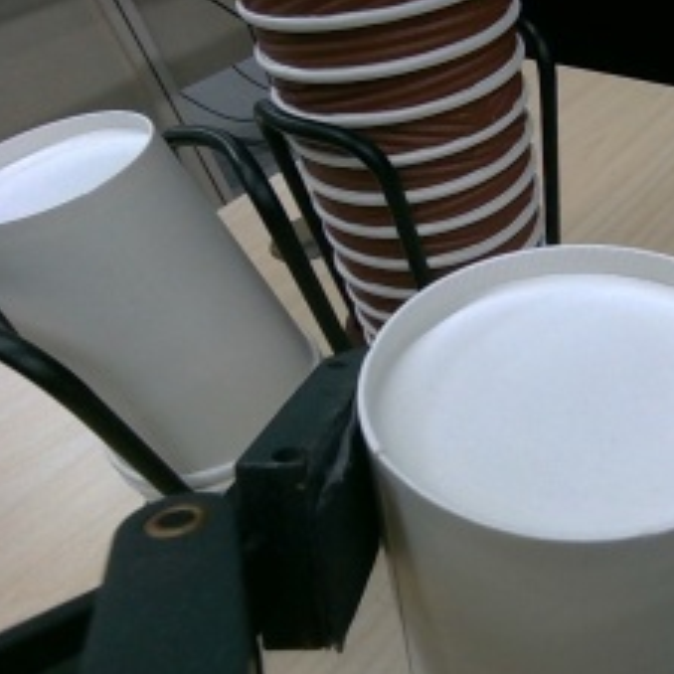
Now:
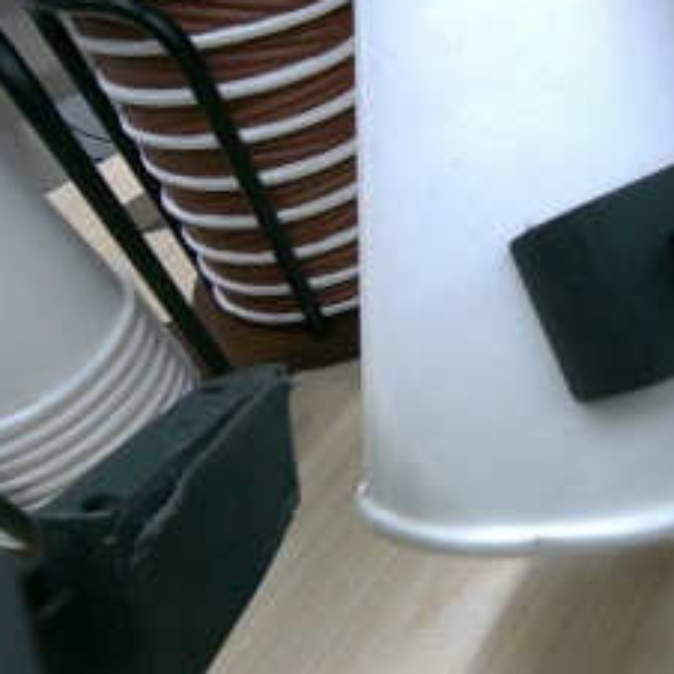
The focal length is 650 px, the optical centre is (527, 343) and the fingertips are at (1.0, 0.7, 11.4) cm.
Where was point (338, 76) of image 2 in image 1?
[498, 181]
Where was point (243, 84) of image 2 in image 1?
[423, 191]
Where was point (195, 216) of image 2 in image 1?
[351, 251]
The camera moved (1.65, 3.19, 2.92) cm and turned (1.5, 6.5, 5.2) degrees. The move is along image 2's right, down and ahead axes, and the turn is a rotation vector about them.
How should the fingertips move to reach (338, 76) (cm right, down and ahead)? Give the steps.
Same point in image 1: (498, 181)
Lens distortion: small
Corrected for the turn = (498, 181) rotated by (-1.5, -6.5, -5.2) degrees = (410, 204)
Shift in y = 204 − 76 = 128 px
Pixels from centre = 204 − 343 = -139 px
Depth = (focal length × move down − pixels from centre × move ahead) / shift = (650 × 3.19 − (-139) × 2.92) / 128 = (2073.5 − (-405.88)) / 128 = 2479.38 / 128 = 19.4 cm
Right of the camera = (x − centre x) × depth / focal length = (338 − 527) × 19.4 / 650 = -5.6 cm
Down from the camera = (y − centre y) × depth / focal length = (76 − 343) × 19.4 / 650 = -8.0 cm
From the fingertips = (right, down, depth) − fingertips = (-5.6, -8.0, 19.4) − (1.0, 0.7, 11.4) = (-6.6, -8.7, 8.0) cm
Would closing now pinch that exact spot? no
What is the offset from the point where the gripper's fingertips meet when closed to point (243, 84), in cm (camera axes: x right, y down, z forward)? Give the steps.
Same point in image 1: (423, 191)
Lens distortion: small
Corrected for the turn = (423, 191) rotated by (-1.5, -6.5, -5.2) degrees = (334, 219)
Shift in y = 219 − 84 = 135 px
Pixels from centre = 219 − 343 = -124 px
Depth = (focal length × move down − pixels from centre × move ahead) / shift = (650 × 3.19 − (-124) × 2.92) / 135 = (2073.5 − (-362.08)) / 135 = 2435.58 / 135 = 18.0 cm
Right of the camera = (x − centre x) × depth / focal length = (243 − 527) × 18.0 / 650 = -7.9 cm
Down from the camera = (y − centre y) × depth / focal length = (84 − 343) × 18.0 / 650 = -7.2 cm
From the fingertips = (right, down, depth) − fingertips = (-7.9, -7.2, 18.0) − (1.0, 0.7, 11.4) = (-8.9, -7.9, 6.6) cm
Would closing now pinch that exact spot? no
